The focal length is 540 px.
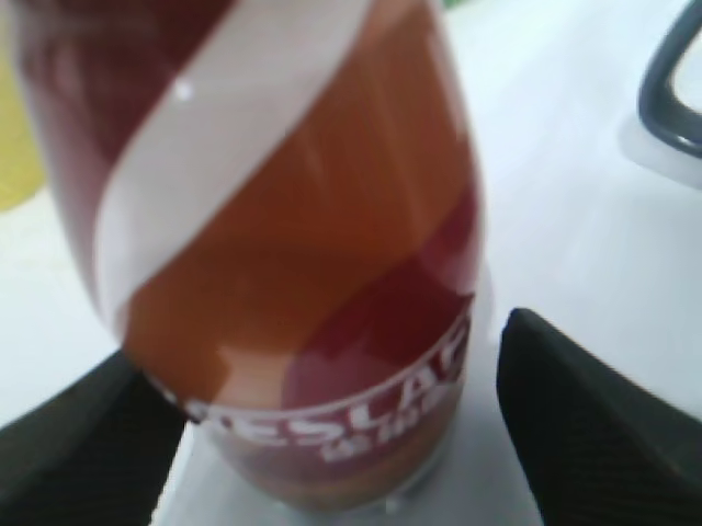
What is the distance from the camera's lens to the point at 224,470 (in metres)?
0.16

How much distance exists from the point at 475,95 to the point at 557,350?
168mm

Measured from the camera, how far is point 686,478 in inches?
2.46

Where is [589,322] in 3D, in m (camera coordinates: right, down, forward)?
(0.073, 0.025, 0.167)

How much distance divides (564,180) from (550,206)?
0.048 ft

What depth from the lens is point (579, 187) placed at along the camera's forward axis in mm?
202

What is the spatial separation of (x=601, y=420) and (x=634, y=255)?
0.12 m

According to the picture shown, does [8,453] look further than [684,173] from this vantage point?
No

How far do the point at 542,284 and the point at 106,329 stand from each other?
0.15 metres

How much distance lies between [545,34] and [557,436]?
22.5cm

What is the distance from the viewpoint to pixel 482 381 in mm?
160

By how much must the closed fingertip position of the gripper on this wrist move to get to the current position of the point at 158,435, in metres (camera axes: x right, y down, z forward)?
(-0.036, 0.011, -0.018)

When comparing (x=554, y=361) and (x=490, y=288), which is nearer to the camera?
(x=554, y=361)

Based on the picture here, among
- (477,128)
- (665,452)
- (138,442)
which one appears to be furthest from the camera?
(477,128)

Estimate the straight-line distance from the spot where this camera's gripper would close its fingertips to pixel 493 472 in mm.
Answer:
57

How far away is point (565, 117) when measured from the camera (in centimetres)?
22.6

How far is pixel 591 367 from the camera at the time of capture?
93mm

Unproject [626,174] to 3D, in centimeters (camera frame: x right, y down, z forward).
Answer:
(10.1, -2.5, 20.1)

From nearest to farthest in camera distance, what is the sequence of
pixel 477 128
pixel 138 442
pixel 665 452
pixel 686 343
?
pixel 665 452 < pixel 138 442 < pixel 686 343 < pixel 477 128

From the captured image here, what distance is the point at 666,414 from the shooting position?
80 millimetres

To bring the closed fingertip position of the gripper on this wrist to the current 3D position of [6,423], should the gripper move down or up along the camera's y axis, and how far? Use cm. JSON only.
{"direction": "down", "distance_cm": 3.3}

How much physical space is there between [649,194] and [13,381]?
231mm

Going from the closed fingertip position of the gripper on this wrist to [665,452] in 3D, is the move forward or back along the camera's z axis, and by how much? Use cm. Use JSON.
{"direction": "back", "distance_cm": 5.2}

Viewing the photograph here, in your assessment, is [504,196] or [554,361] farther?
[504,196]

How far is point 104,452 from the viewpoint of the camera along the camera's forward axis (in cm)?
8.3

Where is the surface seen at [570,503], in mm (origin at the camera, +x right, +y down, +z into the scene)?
(36, 43, 90)

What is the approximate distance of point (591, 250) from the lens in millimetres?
184
